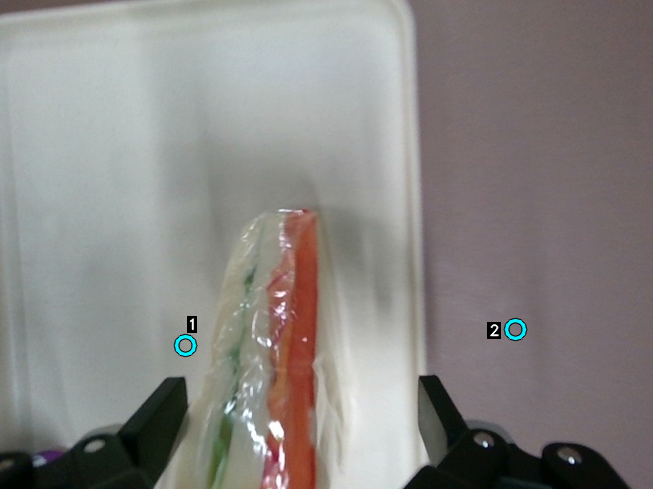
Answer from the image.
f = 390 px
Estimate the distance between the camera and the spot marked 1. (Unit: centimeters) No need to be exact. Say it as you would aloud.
Twenty-four centimetres

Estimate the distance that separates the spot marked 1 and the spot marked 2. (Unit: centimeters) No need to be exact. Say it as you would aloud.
Nineteen centimetres

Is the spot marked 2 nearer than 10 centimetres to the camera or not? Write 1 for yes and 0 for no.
0

